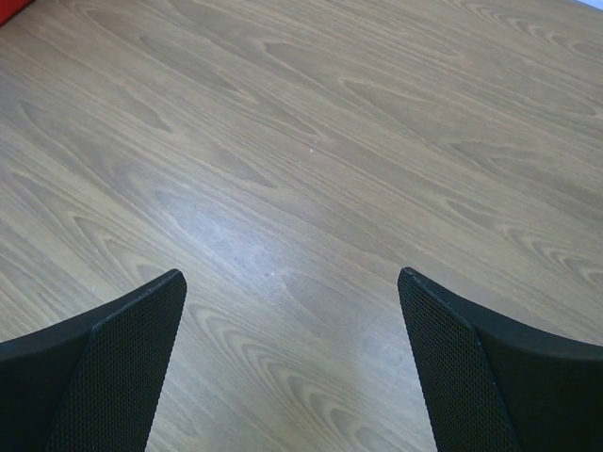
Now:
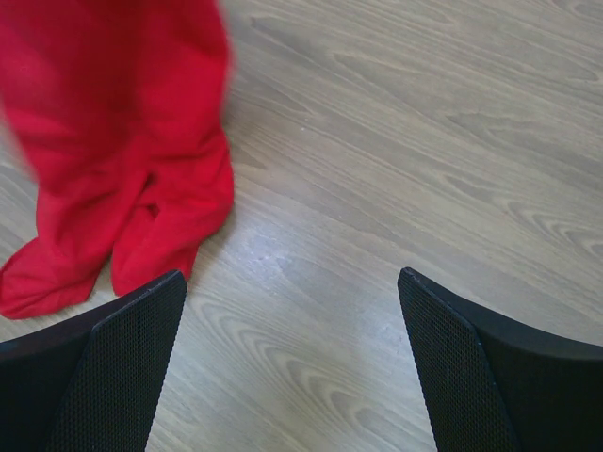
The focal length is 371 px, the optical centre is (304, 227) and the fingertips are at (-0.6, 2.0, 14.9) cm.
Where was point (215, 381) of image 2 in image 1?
[216, 394]
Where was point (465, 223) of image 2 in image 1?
[467, 248]
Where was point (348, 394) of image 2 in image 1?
[348, 412]
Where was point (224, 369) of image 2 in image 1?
[226, 382]
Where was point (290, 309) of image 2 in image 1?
[294, 325]
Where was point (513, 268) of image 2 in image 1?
[512, 293]
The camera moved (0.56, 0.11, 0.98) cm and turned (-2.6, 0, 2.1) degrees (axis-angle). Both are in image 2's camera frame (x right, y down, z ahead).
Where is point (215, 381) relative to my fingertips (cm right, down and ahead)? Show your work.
Same point in image 1: (216, 394)
Lens distortion: small
Corrected for the turn = (216, 394) rotated by (2.6, 0, -2.1) degrees = (223, 377)
Disparity in x = 223 - 215 = 8 px, too small to triangulate
Depth by eye ≈ 29.6 cm
Right of the camera = (x - centre x) · depth / focal length = (215 - 304) · 29.6 / 371 = -7.1 cm
Down from the camera = (y - centre y) · depth / focal length = (381 - 227) · 29.6 / 371 = 12.3 cm
From the fingertips = (right, down, depth) - fingertips = (-7.1, 12.3, 29.6) - (-0.6, 2.0, 14.9) = (-6.5, 10.3, 14.7) cm
Between the fingers? no
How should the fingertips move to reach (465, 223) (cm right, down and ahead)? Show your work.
Same point in image 1: (467, 248)
Lens distortion: small
Corrected for the turn = (467, 248) rotated by (2.6, 0, -2.1) degrees = (467, 225)
Disparity in x = 467 - 465 = 2 px, too small to triangulate
Depth by eye ≈ 31.8 cm
Right of the camera ≈ 14.0 cm
Down from the camera ≈ -0.4 cm
From the fingertips = (right, down, depth) - fingertips = (14.0, -0.4, 31.8) - (-0.6, 2.0, 14.9) = (14.6, -2.4, 16.9) cm
Between the fingers? no
